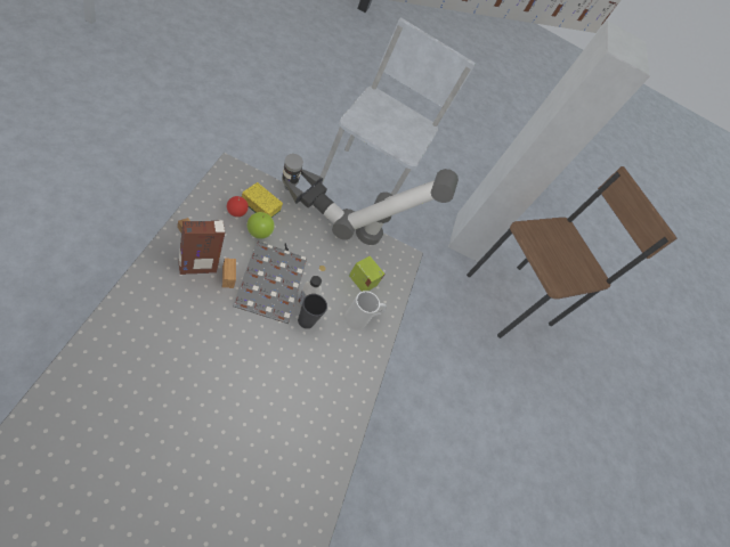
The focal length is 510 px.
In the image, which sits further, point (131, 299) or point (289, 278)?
point (289, 278)

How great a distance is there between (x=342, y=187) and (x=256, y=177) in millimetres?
1278

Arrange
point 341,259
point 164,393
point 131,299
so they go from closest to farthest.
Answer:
point 164,393 → point 131,299 → point 341,259

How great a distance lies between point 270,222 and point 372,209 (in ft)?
0.976

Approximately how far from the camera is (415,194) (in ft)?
4.722

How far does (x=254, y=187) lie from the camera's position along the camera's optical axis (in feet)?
5.117

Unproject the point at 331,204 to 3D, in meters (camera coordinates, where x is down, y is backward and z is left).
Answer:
(-0.209, -1.542, 0.102)

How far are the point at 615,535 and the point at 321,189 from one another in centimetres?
204.0

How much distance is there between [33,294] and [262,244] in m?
1.116

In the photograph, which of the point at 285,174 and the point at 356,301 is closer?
the point at 356,301

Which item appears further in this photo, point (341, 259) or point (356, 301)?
point (341, 259)

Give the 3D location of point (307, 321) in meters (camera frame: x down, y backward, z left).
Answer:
(0.129, -1.361, 0.154)

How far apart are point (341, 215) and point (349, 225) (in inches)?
1.63

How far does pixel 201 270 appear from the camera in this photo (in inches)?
53.93

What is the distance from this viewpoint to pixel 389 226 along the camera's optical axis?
2846 millimetres

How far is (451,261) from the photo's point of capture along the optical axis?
2863 millimetres

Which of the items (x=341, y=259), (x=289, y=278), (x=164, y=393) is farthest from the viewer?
(x=341, y=259)

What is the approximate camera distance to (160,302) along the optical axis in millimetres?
1298

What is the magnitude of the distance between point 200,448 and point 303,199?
2.471 ft

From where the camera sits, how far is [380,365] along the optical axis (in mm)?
1421

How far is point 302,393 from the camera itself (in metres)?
1.298

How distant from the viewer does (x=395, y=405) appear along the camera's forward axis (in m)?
2.259

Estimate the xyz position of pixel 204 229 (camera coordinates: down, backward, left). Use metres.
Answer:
(-0.107, -1.242, 0.390)
